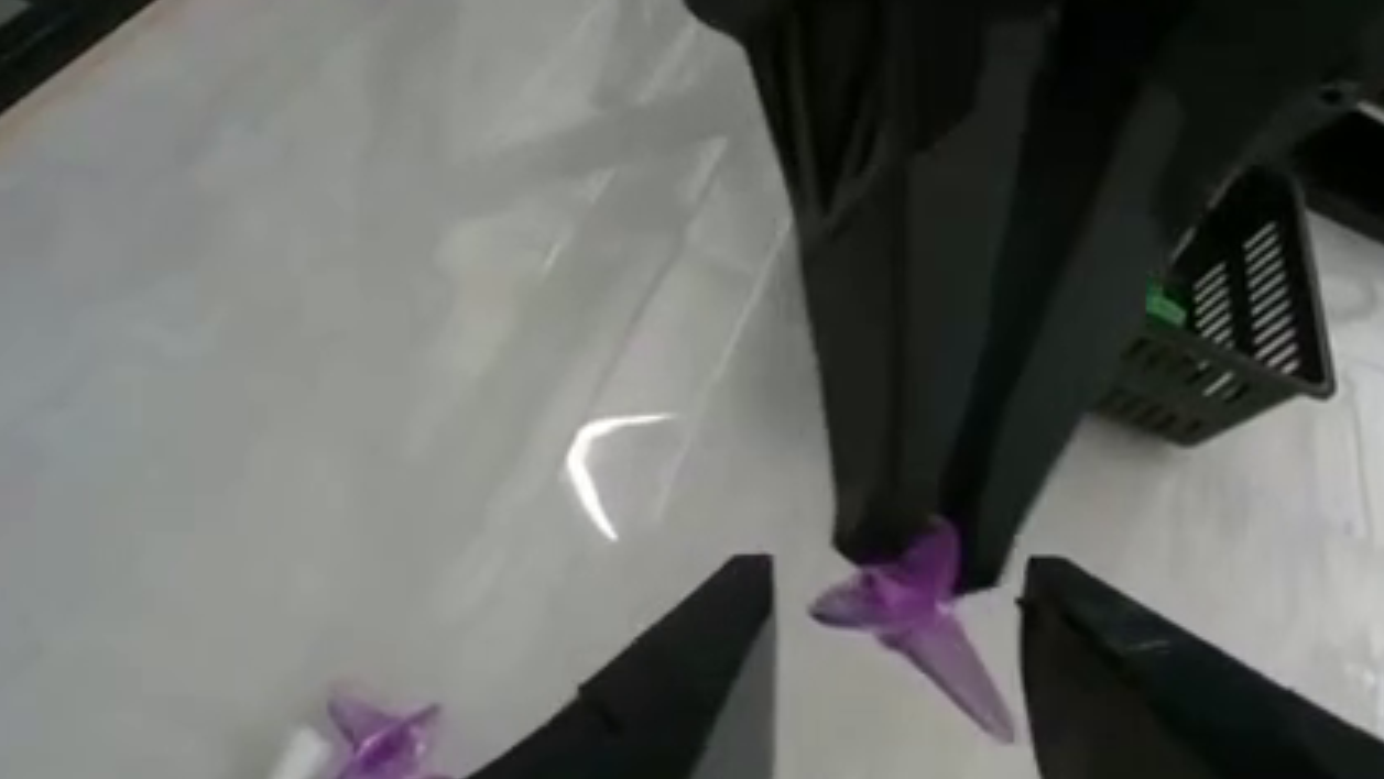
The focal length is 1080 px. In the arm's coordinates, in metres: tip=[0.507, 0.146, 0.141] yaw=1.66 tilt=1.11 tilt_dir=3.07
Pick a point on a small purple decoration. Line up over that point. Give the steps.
Small purple decoration: pixel (890, 602)
Spot straight below the gripper: (928, 620)
Gap right in the picture ≈ -0.007 m
Gap up in the picture ≈ -0.002 m
Picture right, in the arm's axes = (cos(yaw), sin(yaw)) = (cos(1.66), sin(1.66)) = (-0.089, 0.996)
Picture up, in the arm's axes = (-sin(yaw), cos(yaw)) = (-0.996, -0.089)
Move = gap right · picture right + gap up · picture up = -0.007 · (-0.089, 0.996) + (-0.002) · (-0.996, -0.089) = (0.003, -0.007) m
Goal = tip + move = (0.507, 0.146) + (0.003, -0.007) = (0.510, 0.139) m
Length of the move = √(0.003² + (-0.007)²) = 0.008 m
Lined up before the move (within 0.02 m)? 0.008 < 0.02, so yes
